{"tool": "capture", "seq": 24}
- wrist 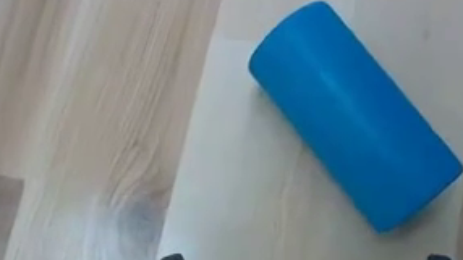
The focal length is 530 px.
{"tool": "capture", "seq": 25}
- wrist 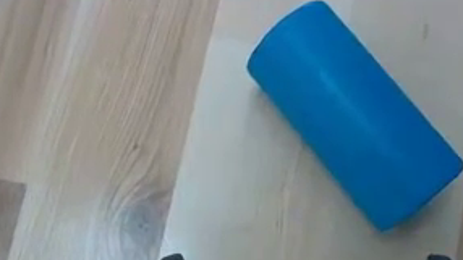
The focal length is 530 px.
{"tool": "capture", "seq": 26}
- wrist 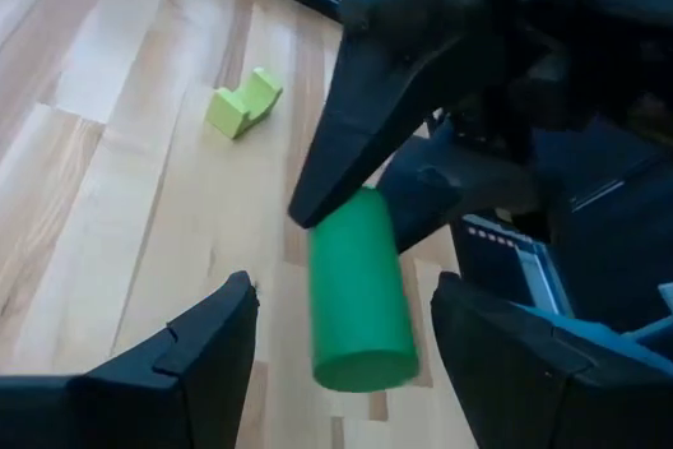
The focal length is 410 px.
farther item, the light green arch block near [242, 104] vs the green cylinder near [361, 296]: The light green arch block
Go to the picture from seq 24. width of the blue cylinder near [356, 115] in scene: 3 centimetres
